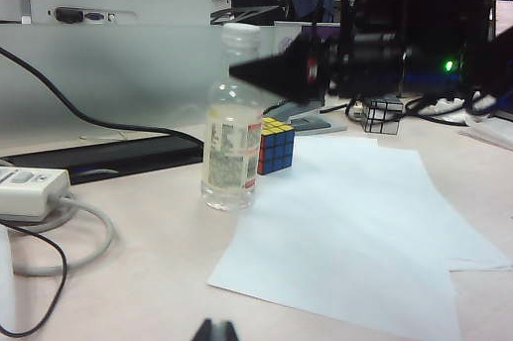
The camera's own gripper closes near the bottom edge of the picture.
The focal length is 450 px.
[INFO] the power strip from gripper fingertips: 395 millimeters
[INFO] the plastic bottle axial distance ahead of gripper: 363 millimeters
